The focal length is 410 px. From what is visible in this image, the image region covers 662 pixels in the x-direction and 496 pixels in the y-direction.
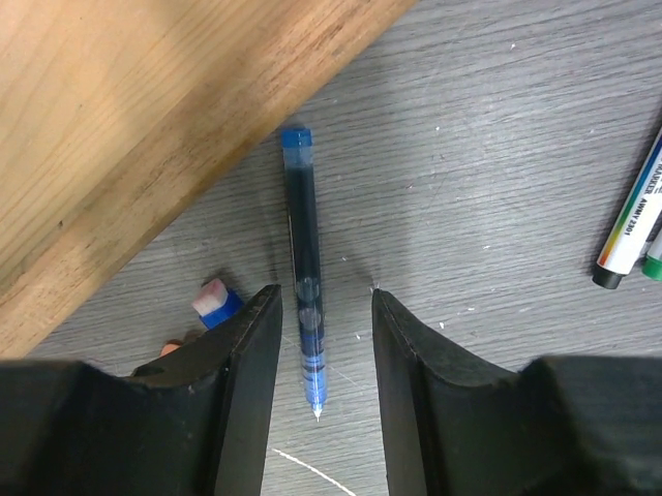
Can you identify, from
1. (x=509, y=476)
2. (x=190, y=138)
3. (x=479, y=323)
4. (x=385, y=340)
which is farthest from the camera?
(x=479, y=323)

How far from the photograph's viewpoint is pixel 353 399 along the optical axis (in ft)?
0.591

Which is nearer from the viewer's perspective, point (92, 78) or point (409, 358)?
point (409, 358)

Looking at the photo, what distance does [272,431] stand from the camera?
186 mm

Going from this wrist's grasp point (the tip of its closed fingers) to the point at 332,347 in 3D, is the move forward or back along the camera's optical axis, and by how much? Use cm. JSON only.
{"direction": "forward", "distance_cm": 1.9}

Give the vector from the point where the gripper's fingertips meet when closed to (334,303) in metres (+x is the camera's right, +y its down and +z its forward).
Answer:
(0.004, 0.004, 0.010)

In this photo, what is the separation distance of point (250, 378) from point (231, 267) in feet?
0.220

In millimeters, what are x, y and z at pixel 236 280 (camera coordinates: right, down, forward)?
(-36, 12, 154)

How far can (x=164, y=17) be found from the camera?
114 millimetres

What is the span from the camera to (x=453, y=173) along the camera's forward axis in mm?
141

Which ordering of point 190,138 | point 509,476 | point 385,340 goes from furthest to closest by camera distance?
1. point 385,340
2. point 190,138
3. point 509,476

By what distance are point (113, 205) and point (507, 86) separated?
0.121m

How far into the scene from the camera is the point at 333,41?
7.6 cm

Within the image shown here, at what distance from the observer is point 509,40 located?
0.410ft

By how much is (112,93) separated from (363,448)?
0.179m

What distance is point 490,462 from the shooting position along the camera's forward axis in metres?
0.050

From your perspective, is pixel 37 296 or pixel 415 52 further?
pixel 415 52

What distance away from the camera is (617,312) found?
0.168 metres

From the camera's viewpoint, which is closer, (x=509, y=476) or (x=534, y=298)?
(x=509, y=476)

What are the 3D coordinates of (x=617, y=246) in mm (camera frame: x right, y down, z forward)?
(104, -1, 146)

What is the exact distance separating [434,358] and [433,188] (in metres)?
0.076

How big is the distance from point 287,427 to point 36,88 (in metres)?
0.160

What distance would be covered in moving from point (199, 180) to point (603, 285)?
0.150m

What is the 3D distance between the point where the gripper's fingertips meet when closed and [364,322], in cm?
2.5

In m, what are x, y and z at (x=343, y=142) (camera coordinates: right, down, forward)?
(0.004, -0.036, 0.135)

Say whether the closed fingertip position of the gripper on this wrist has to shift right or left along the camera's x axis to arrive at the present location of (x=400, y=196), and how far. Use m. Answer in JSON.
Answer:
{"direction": "right", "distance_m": 0.027}

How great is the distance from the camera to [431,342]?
0.093 metres
